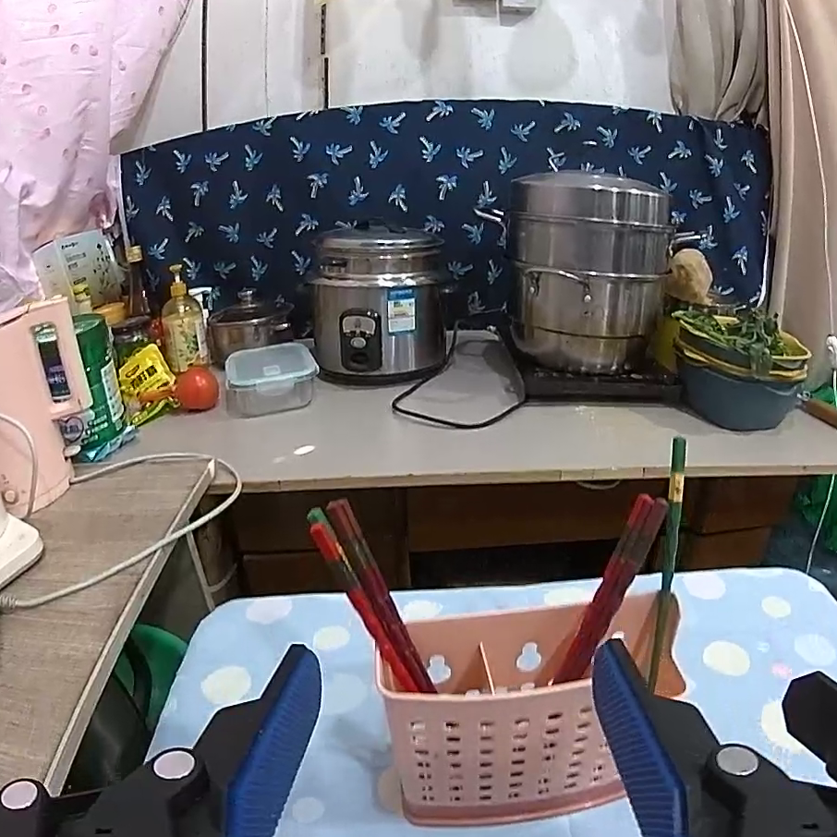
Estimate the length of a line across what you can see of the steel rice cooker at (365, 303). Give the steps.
Actual size ≈ 22.1 cm
Edges: (312, 303), (442, 303)
Apparent size = 442 − 312 = 130 px
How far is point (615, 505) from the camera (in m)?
0.886
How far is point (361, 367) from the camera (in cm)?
92.9
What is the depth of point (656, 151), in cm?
100.4
